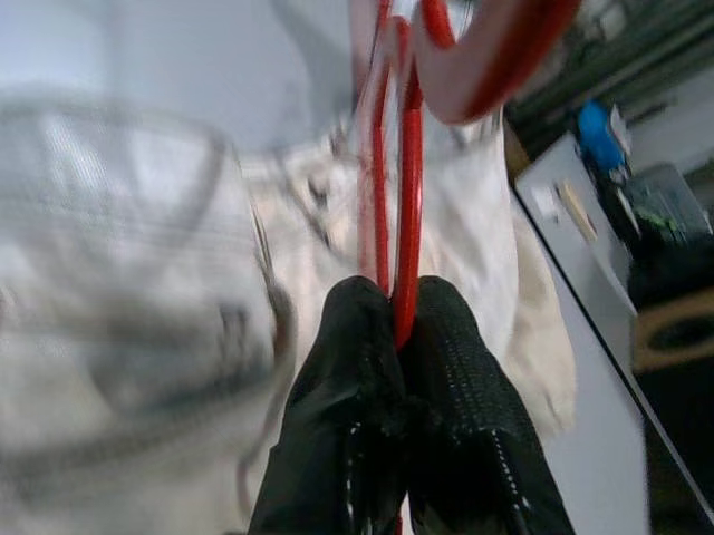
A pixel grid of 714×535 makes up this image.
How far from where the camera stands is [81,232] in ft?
0.457

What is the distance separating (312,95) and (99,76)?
16.0cm

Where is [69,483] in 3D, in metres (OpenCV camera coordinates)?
(-0.082, 0.064, 0.131)

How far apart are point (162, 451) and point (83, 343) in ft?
0.141

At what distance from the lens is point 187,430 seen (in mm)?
152

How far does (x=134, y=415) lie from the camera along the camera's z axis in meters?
0.142

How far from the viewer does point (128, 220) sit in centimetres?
14.6

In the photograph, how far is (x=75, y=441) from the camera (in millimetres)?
132

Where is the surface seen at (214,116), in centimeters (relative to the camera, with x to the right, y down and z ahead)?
(-7.9, -8.5, 25.8)

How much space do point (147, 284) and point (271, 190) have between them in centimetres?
12.5

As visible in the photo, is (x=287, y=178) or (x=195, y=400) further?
(x=287, y=178)

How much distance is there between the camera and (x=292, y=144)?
11.74 inches

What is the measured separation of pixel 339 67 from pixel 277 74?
0.277 feet

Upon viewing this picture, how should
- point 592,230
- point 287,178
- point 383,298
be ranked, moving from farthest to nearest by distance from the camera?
1. point 592,230
2. point 287,178
3. point 383,298

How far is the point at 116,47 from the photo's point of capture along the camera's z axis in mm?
227

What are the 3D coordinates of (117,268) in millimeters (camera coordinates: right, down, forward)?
(-74, 1, 142)

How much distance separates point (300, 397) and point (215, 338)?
0.330 ft

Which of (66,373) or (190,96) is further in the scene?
(190,96)

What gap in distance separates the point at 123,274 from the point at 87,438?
0.050 meters

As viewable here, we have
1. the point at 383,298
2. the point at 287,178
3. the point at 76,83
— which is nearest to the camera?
the point at 383,298

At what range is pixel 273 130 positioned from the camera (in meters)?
0.291

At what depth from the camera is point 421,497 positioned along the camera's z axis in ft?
0.208
